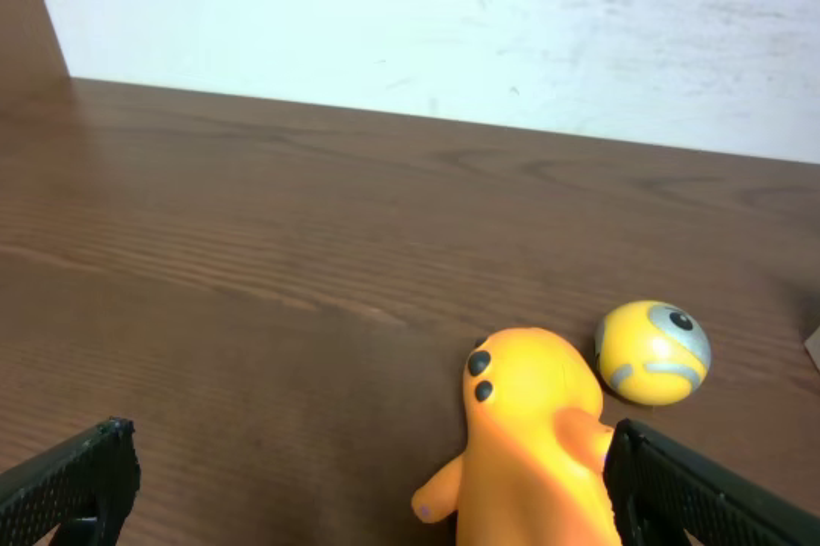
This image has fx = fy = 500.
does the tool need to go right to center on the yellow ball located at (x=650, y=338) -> yes
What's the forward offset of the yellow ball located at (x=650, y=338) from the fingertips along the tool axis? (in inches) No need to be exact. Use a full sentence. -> Along the tool axis, the yellow ball located at (x=650, y=338) sits beyond the tool tip by 6 inches.
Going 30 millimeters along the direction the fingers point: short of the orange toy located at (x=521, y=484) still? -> yes
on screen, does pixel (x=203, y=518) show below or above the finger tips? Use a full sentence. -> Pixel (x=203, y=518) appears below the finger tips in the photo.
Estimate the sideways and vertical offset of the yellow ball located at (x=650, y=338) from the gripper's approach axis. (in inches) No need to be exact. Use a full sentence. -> In the gripper's frame, pointing the fingers straight at the yellow ball located at (x=650, y=338) calls for a shift of 6 inches right and 3 inches down.
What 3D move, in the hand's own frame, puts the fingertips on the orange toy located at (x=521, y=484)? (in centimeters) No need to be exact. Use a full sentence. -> Measured from the fingertips in gripper coordinates, the orange toy located at (x=521, y=484) lies 6 centimeters right, 8 centimeters down and 6 centimeters forward.
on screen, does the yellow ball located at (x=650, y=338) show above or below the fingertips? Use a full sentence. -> The yellow ball located at (x=650, y=338) appears above the fingertips in the photo.
